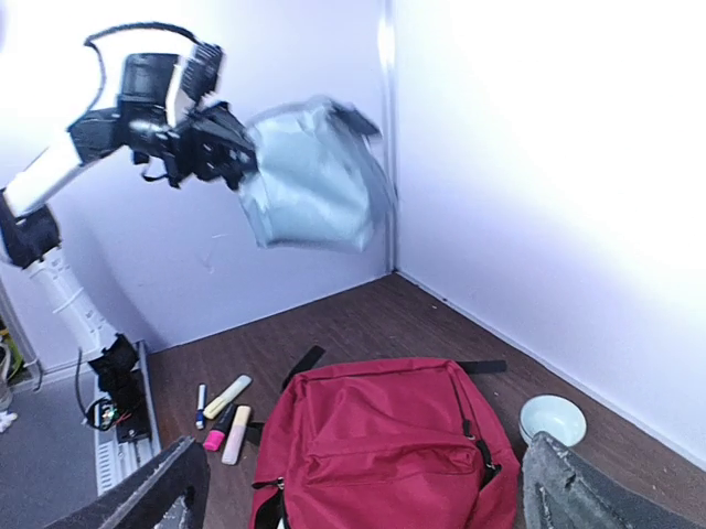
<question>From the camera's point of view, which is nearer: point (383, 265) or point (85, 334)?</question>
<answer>point (85, 334)</answer>
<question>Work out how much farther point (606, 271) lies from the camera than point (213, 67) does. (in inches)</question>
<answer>10</answer>
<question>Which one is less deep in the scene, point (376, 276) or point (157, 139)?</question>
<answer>point (157, 139)</answer>
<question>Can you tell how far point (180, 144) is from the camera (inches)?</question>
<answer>13</answer>
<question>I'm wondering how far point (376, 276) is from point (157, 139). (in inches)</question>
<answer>32</answer>
